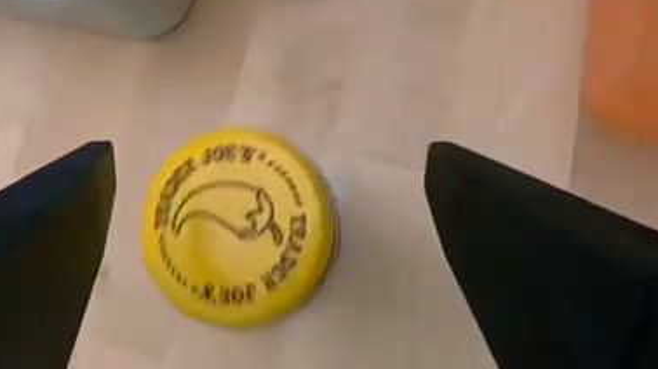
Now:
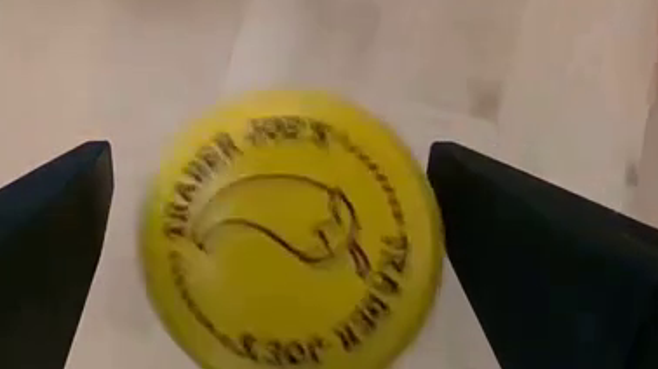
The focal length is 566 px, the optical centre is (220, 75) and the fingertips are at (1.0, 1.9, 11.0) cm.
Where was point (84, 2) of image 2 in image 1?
[112, 89]
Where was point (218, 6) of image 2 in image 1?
[213, 83]
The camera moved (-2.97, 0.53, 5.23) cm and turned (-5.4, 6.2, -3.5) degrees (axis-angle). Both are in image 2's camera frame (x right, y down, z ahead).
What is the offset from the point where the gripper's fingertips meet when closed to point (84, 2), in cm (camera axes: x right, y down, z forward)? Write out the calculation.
In image 1: (112, 89)
Lens distortion: small
With the camera's turn undone = (112, 89) rotated by (5.4, -6.2, 3.5) degrees = (48, 26)
Shift in x = 48 - 84 = -36 px
Pixels from centre = 48 - 220 = -172 px
Depth = (focal length * move right - pixels from centre * move ahead) / shift = (566 * (-2.97) - (-172) * 5.23) / (-36) = (-1681.02 - (-899.56)) / (-36) = -781.46 / (-36) = 21.7 cm
Right of the camera = (x - centre x) * depth / focal length = (84 - 220) * 21.7 / 566 = -5.2 cm
Down from the camera = (y - centre y) * depth / focal length = (2 - 75) * 21.7 / 566 = -2.8 cm
From the fingertips = (right, down, depth) - fingertips = (-5.2, -2.8, 21.7) - (1.0, 1.9, 11.0) = (-6.2, -4.7, 10.7) cm
Is that point where the fingertips would close? no
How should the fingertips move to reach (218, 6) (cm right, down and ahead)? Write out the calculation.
In image 1: (213, 83)
Lens distortion: small
With the camera's turn undone = (213, 83) rotated by (5.4, -6.2, 3.5) degrees = (152, 27)
Shift in x = 152 - 218 = -66 px
Pixels from centre = 152 - 220 = -68 px
Depth = (focal length * move right - pixels from centre * move ahead) / shift = (566 * (-2.97) - (-68) * 5.23) / (-66) = (-1681.02 - (-355.64)) / (-66) = -1325.38 / (-66) = 20.1 cm
Right of the camera = (x - centre x) * depth / focal length = (218 - 220) * 20.1 / 566 = -0.1 cm
Down from the camera = (y - centre y) * depth / focal length = (6 - 75) * 20.1 / 566 = -2.5 cm
From the fingertips = (right, down, depth) - fingertips = (-0.1, -2.5, 20.1) - (1.0, 1.9, 11.0) = (-1.1, -4.4, 9.1) cm
Is that point where the fingertips would close? no
